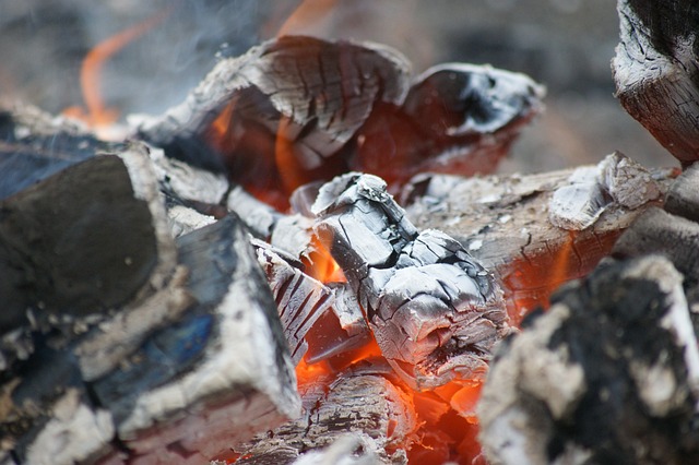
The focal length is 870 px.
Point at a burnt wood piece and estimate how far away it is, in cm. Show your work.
Pixel: (341, 115)
Edges: (141, 124), (537, 108)
Apparent span = √((537 - 141)² + (124 - 108)²) = 396 px
Real span ≈ 18.9 cm
Depth = focal length · real span / apparent span = 870 · 18.9 / 396 = 41.5 cm
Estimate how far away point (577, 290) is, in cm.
24.5
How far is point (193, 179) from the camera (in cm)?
38.6
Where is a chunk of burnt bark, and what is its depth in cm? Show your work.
Pixel: (412, 284)
Edges: (329, 183), (482, 373)
Apparent span = √((482 - 329)² + (373 - 183)²) = 244 px
Real span ≈ 9.1 cm
Depth = focal length · real span / apparent span = 870 · 9.1 / 244 = 32.4 cm
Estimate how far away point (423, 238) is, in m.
0.335
